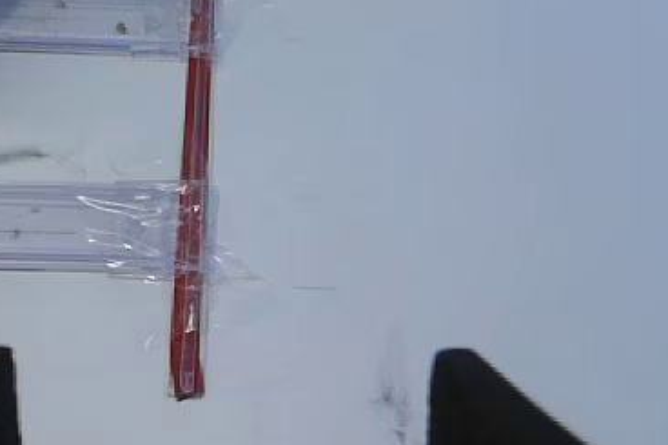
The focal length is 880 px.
The axial distance from the jaws to the thin red strip near <198, 126> is 24.8 cm.
The left/right gap between the gripper fingers and the thin red strip near <198, 126> measures 0.9 cm to the left.
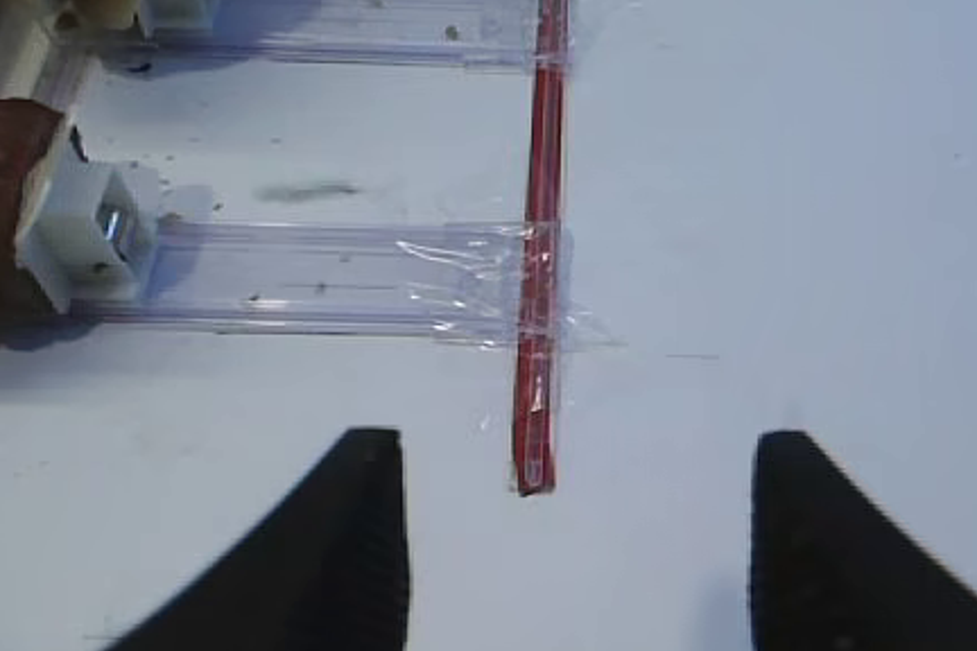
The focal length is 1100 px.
The axial distance from the jaws to the red rod near <548, 111> is 26.5 cm.
The left/right gap between the gripper fingers and the red rod near <548, 111> measures 0.9 cm to the left.
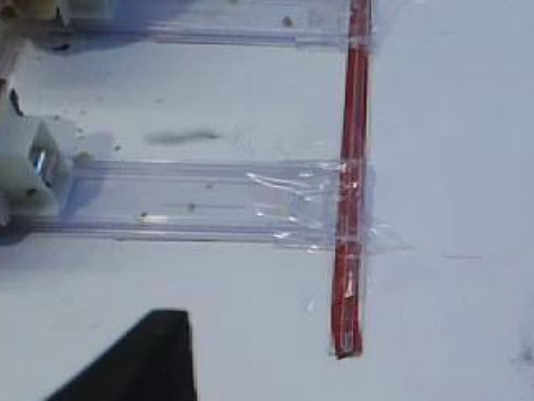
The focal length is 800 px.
The axial distance from the jaws to the thin red rod near <355, 61> is 27.4 cm.
The left/right gap between the gripper fingers and the thin red rod near <355, 61> measures 1.0 cm to the left.
